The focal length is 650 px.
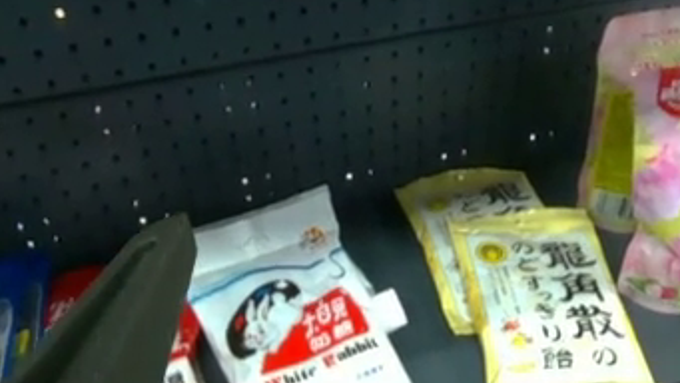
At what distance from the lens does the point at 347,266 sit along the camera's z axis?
51.6 cm

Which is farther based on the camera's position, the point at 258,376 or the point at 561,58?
the point at 561,58

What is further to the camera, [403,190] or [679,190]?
[403,190]

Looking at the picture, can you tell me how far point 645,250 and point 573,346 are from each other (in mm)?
100

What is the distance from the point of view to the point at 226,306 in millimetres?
495

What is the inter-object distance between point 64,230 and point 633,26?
0.493 metres

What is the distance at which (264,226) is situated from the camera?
542 millimetres

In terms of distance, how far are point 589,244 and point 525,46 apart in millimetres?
188

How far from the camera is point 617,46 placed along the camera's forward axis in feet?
1.611

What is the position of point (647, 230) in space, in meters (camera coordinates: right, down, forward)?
(0.238, 0.030, 0.486)

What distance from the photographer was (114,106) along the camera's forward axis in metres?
0.538

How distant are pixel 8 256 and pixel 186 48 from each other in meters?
0.242

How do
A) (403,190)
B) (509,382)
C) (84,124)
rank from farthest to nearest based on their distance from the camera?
(403,190) > (84,124) > (509,382)

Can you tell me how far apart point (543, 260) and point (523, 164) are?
15.5 cm

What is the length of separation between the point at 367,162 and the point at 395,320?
17.3cm

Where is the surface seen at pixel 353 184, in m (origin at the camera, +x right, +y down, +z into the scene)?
(0.014, -0.005, 0.631)

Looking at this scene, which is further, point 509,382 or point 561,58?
point 561,58

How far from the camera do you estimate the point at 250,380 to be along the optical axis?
0.457 meters

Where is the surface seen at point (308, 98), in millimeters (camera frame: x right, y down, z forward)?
(-26, -77, 574)

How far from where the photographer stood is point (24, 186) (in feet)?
1.824

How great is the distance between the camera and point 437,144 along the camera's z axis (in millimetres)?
631

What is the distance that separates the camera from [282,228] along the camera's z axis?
0.545 metres

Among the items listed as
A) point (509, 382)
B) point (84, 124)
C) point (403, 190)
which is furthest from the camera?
point (403, 190)
